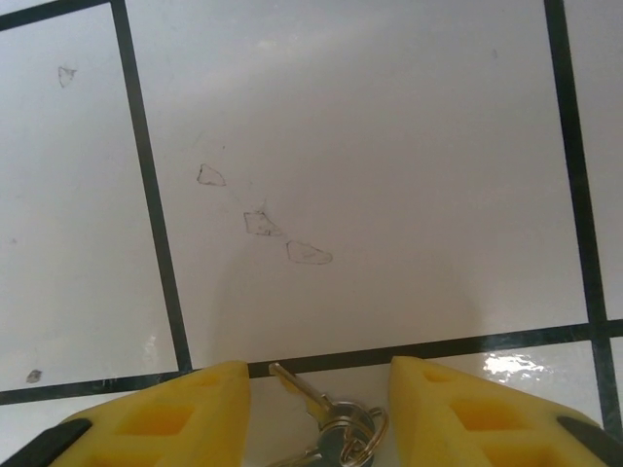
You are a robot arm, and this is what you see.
<question>If a horizontal line sweeps down the photo from its top edge, which would it touch first, the key at x=297, y=388 or the white tile at x=341, y=146? Answer in JSON.</question>
<answer>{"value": "the white tile"}</answer>
<question>In pixel coordinates with the origin at the top-left and y increasing downward, which has the smaller y value: the key at x=297, y=388 or the white tile at x=341, y=146? Answer in JSON.</question>
<answer>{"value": "the white tile"}</answer>
